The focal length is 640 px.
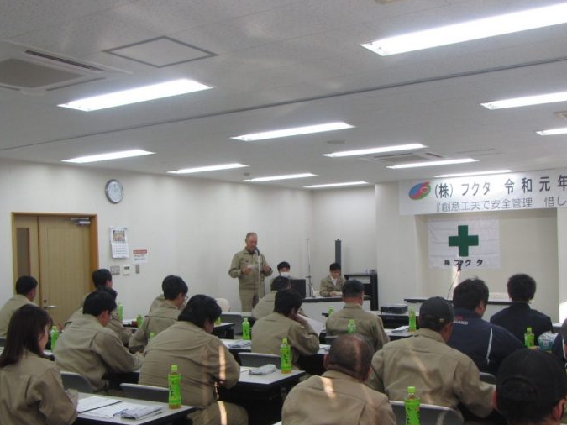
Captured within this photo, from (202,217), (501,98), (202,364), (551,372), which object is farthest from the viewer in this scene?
(202,217)

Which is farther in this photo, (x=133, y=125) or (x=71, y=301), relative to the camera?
(x=71, y=301)

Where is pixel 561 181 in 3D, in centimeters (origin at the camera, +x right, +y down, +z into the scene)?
(419, -46, 974)

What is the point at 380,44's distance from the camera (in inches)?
155

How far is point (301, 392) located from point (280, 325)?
278 centimetres

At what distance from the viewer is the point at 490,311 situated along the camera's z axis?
28.0ft

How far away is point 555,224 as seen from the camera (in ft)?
35.0

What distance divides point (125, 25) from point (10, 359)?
180cm

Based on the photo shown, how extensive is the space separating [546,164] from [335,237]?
199 inches

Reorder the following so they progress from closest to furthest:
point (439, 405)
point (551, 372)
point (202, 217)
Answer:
1. point (551, 372)
2. point (439, 405)
3. point (202, 217)

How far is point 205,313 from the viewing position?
423 centimetres

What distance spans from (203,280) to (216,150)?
3.58 metres

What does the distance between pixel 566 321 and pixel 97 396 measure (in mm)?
2684

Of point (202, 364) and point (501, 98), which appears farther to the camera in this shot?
point (501, 98)

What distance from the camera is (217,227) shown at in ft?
37.0

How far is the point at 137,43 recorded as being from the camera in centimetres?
373

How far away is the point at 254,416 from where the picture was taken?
4667 mm

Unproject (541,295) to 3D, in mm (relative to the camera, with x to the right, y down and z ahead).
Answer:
(4319, 1389, 10704)

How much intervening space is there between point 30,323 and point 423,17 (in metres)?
2.55

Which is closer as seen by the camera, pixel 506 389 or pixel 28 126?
pixel 506 389

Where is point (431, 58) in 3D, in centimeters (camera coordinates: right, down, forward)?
(94, -98, 416)

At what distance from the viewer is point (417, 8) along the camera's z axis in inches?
130

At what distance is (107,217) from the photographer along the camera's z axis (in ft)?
30.7
